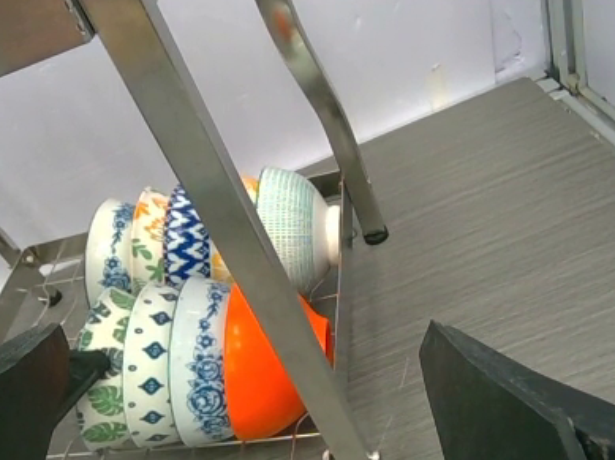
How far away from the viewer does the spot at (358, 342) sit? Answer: 50.2 cm
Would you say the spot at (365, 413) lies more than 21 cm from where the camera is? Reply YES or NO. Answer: YES
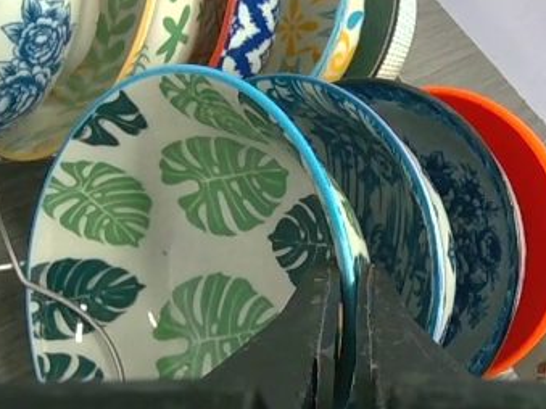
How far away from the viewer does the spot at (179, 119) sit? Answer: 18.0 cm
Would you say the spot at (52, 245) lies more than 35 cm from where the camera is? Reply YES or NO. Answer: NO
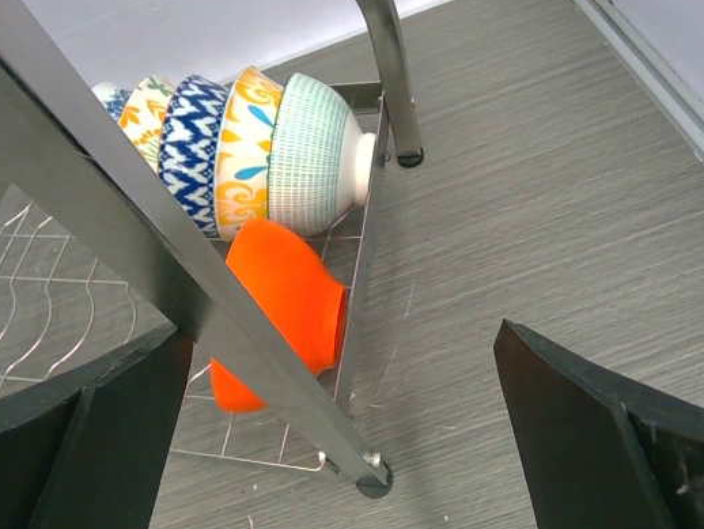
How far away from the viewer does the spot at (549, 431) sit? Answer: 11.1 cm
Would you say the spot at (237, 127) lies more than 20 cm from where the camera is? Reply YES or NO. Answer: YES
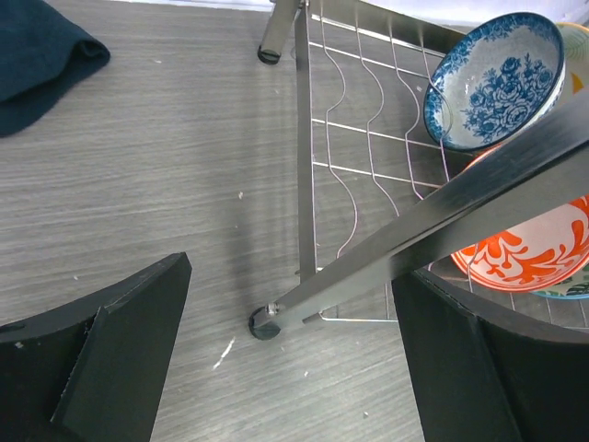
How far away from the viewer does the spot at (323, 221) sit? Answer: 31.2 cm
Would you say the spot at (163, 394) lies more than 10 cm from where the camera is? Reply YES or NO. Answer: YES
